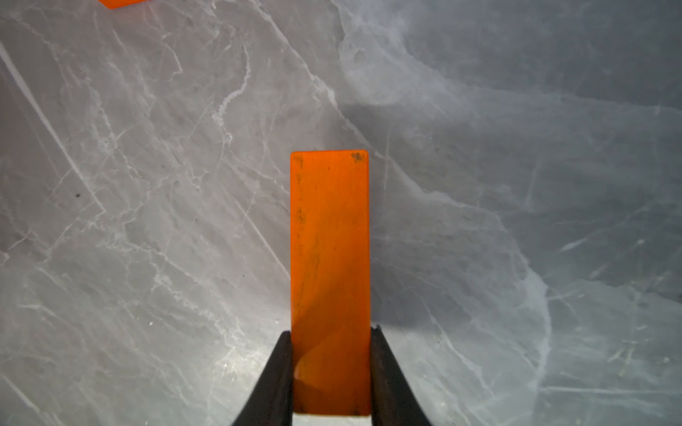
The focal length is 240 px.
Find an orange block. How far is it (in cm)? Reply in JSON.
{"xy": [330, 175], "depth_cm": 8.5}
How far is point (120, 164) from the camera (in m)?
0.135
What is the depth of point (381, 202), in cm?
12.0
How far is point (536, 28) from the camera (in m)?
0.113
